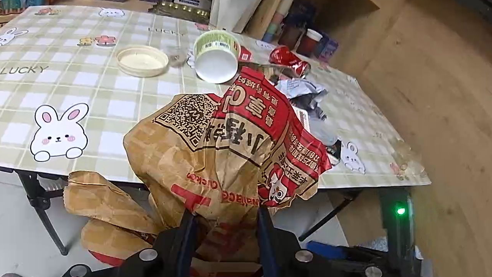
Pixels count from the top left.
> If the round lid tows the tipped green cup behind it, which way is the pair heading in the image, left or right?
left
> If sunlight bounced off a mirror at the round lid and landed on the tipped green cup, which way in the frame would the reflected light travel, right or left?
right
